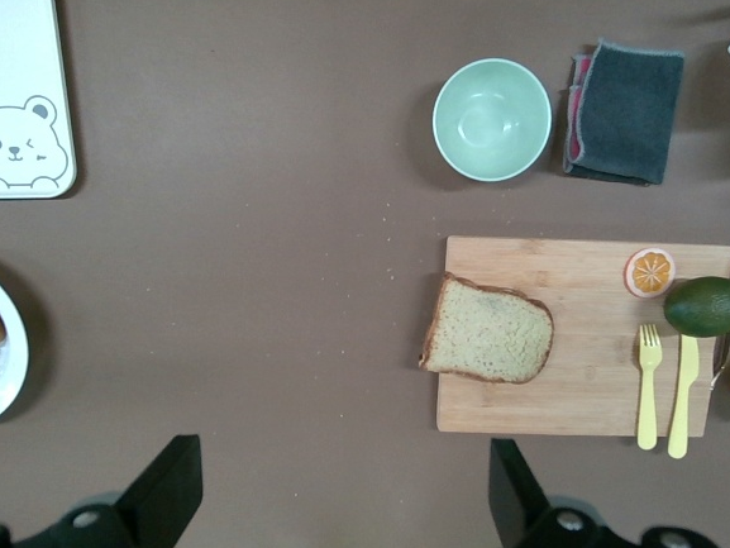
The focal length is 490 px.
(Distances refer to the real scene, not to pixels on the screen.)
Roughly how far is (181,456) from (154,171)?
498 mm

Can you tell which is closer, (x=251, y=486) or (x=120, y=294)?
(x=120, y=294)

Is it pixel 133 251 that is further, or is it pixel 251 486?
pixel 251 486

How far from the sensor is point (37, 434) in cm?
63.0

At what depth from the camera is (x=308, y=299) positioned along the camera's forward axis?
1.922 ft

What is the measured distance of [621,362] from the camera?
1.874 ft

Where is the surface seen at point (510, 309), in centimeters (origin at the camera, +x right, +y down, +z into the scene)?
(16.4, 4.0, 54.6)

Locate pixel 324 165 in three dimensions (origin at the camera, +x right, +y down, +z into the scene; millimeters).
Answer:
(-45, -123, 557)

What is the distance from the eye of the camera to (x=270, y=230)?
1.879ft

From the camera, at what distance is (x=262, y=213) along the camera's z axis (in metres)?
0.569

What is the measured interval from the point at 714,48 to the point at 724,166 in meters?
0.129

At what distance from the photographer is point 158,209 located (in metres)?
0.573

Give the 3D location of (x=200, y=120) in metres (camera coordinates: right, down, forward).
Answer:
(-0.184, -0.172, 0.553)

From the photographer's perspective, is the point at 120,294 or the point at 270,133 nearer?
the point at 270,133

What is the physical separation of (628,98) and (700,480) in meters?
0.488

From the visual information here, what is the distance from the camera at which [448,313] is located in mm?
549

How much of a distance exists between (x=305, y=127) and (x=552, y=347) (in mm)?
383

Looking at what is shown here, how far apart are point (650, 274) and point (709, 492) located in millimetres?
313

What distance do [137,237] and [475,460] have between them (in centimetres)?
49.4

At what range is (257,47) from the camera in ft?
1.761

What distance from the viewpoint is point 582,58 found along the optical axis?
0.520 m
